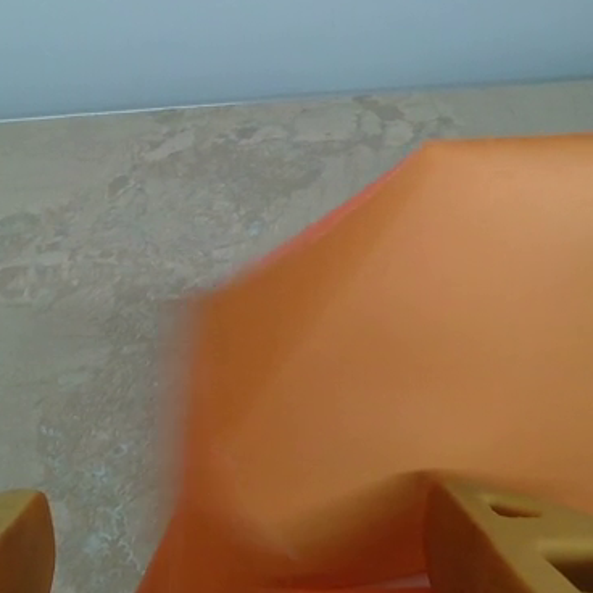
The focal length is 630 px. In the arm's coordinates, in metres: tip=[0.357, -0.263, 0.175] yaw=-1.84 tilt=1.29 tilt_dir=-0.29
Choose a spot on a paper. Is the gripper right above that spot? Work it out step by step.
Paper: at (493, 319)
Going straight down, the gripper lands at: (234, 511)
Error right in the image ≈ 0.034 m
Error up in the image ≈ 0.017 m
Image right, in the arm's axes = (cos(yaw), sin(yaw)) = (cos(-1.84), sin(-1.84)) = (-0.266, -0.964)
Image up, in the arm's axes = (-sin(yaw), cos(yaw)) = (0.964, -0.266)
Move = error right · image right + error up · image up = 0.034 · (-0.266, -0.964) + 0.017 · (0.964, -0.266) = (0.007, -0.037) m
Goal = tip + move = (0.357, -0.263) + (0.007, -0.037) = (0.364, -0.300) m
Length of the move = √(0.007² + (-0.037)²) = 0.038 m
Lined up (within 0.02 m)? 0.038 ≥ 0.02, so no
